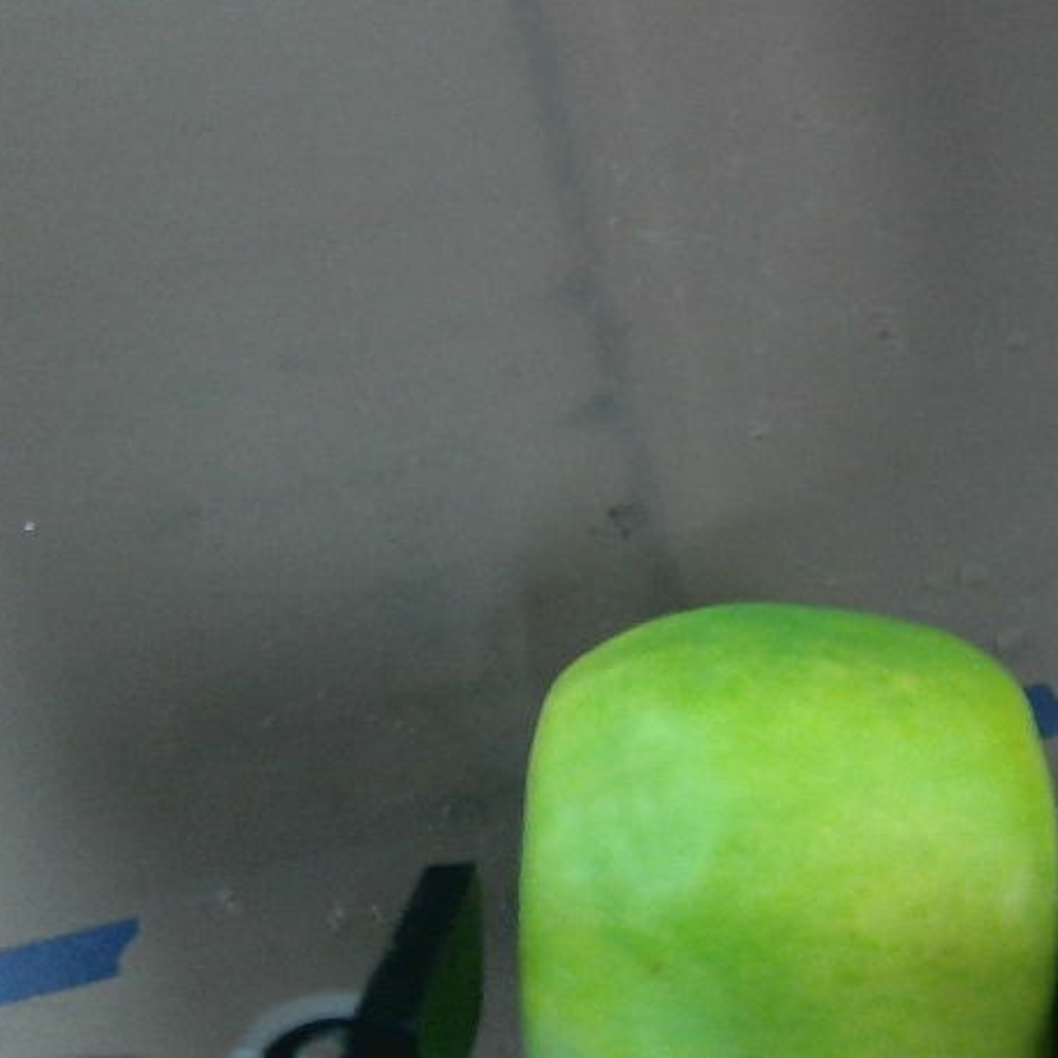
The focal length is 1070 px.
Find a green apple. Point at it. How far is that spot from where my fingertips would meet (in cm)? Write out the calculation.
Where the fingertips would meet: pixel (758, 891), depth ≈ 16.0 cm
Green apple: pixel (795, 827), depth ≈ 12.5 cm
Forward = object depth - fingertip depth = 12.5 - 16.0 = -3.5 cm
Right of the fingertips ≈ 0.2 cm
Down from the fingertips ≈ -2.0 cm
Total distance = √(forward² + right² + down²) = √((-3.5)² + 0.2² + (-2.0)²) = 4.0 cm
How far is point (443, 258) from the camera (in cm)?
17.3
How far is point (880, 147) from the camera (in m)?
0.175
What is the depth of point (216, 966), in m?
0.190
